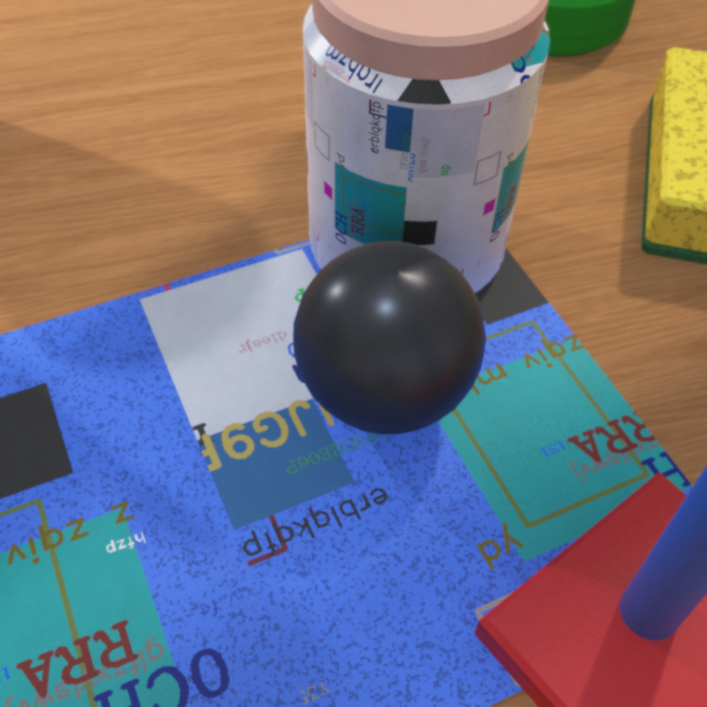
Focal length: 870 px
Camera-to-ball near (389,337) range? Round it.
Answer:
Its depth is about 11 in.
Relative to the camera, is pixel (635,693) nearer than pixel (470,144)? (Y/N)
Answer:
Y
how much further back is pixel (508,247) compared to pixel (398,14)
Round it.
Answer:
My estimate is 4 in.
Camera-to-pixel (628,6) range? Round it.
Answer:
It's about 18 in away.
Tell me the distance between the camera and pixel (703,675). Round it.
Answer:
Approximately 10 in.
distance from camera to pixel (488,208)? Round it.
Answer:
Pixel (488,208) sits about 12 in away.
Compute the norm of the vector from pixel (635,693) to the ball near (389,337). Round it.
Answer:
Estimated: 5 in.
